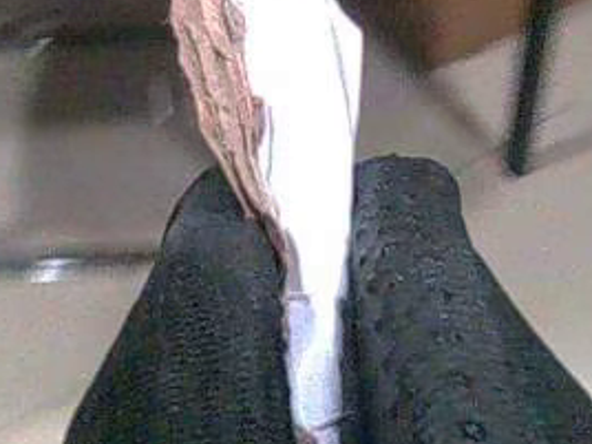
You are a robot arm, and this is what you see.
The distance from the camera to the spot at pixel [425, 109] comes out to 1009 millimetres.
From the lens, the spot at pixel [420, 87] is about 1026 millimetres away.
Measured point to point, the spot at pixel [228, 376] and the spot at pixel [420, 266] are 19 millimetres apart.
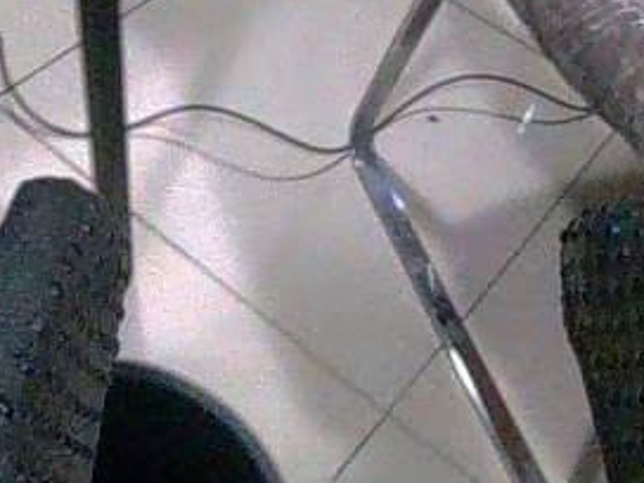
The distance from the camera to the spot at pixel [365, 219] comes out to 972 millimetres.
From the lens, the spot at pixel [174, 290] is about 901 millimetres away.
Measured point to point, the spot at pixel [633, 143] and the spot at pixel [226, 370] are 425 millimetres apart.
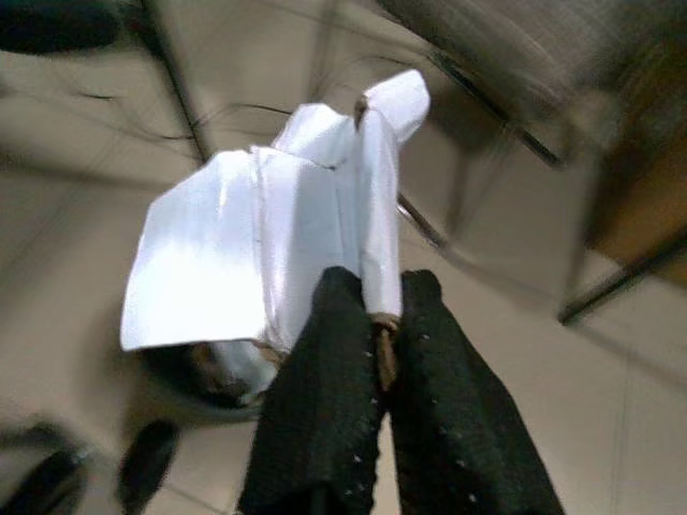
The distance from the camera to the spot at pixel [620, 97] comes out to 952 millimetres.
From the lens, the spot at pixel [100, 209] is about 822 millimetres away.
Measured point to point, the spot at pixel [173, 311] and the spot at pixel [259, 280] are 24 millimetres apart.
